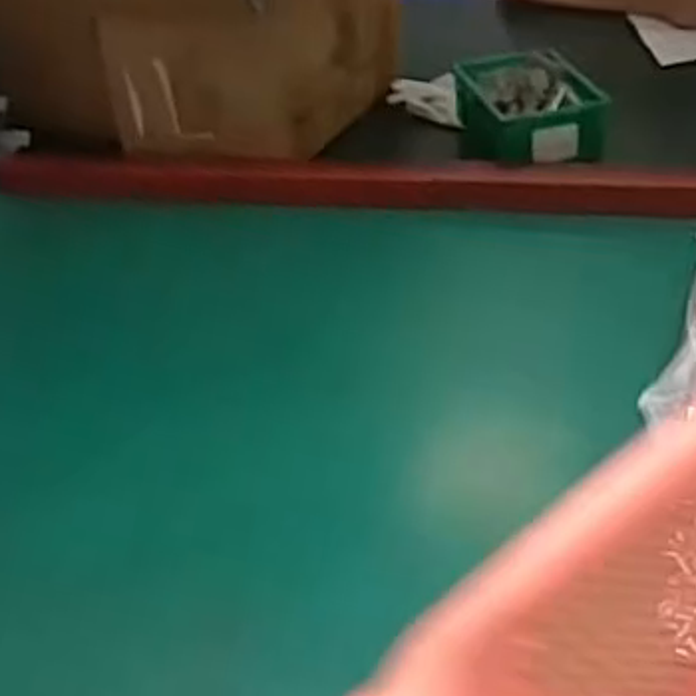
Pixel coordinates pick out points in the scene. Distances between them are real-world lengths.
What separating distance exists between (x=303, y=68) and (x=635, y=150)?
0.42m

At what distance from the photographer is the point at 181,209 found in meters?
1.02

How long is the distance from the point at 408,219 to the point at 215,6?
0.973 feet

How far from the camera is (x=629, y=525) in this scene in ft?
0.89

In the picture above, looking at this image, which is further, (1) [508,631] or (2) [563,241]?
(2) [563,241]

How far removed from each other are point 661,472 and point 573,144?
2.231ft

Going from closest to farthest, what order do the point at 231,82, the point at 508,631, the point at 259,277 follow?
the point at 508,631 < the point at 231,82 < the point at 259,277

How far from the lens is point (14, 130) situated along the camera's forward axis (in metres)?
1.06

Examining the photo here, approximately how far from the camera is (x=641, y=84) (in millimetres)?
1168

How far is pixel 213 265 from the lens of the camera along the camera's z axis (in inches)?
39.96

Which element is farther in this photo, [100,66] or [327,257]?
[327,257]

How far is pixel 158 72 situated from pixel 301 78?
0.12m

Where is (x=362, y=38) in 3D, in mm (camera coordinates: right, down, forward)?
(14, -287, 1029)

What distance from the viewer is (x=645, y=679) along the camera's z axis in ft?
0.95

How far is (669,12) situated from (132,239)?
0.64 metres

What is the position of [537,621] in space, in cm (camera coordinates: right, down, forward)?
(4.7, 6.8, 27.3)

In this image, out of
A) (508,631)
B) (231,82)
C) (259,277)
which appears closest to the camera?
(508,631)

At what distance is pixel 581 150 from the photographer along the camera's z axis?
0.91 metres

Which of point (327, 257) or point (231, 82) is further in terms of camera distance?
point (327, 257)

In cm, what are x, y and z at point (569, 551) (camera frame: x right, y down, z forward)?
(5.4, 5.0, 26.9)

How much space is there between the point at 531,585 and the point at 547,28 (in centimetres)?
117.0

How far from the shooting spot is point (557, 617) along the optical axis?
274mm

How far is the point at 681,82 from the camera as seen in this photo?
113.1 centimetres
